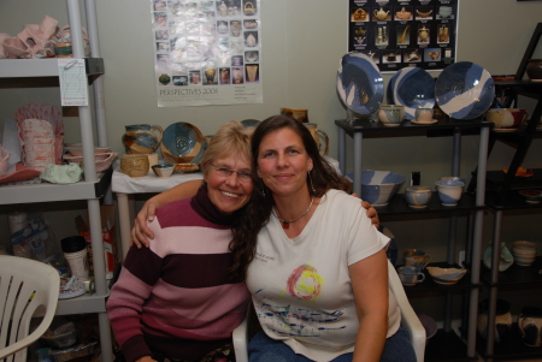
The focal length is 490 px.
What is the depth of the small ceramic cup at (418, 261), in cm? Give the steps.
Edges: (404, 259), (431, 259)
Physical size ≈ 13.1 cm
Apparent size = 431 - 404 = 27 px
Depth = focal length * physical size / apparent size = 490 * 13.1 / 27 = 237.7 cm
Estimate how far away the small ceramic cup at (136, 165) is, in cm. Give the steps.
Edges: (120, 165), (149, 165)
Physical size ≈ 11.7 cm
Apparent size = 149 - 120 = 29 px
Depth = focal length * physical size / apparent size = 490 * 11.7 / 29 = 197.7 cm
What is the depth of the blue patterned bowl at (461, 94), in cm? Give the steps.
Edges: (434, 90), (494, 90)
Physical size ≈ 26.9 cm
Apparent size = 494 - 434 = 60 px
Depth = focal length * physical size / apparent size = 490 * 26.9 / 60 = 219.7 cm
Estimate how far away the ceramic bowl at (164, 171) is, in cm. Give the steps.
Edges: (151, 168), (174, 168)
Physical size ≈ 8.9 cm
Apparent size = 174 - 151 = 23 px
Depth = focal length * physical size / apparent size = 490 * 8.9 / 23 = 189.6 cm
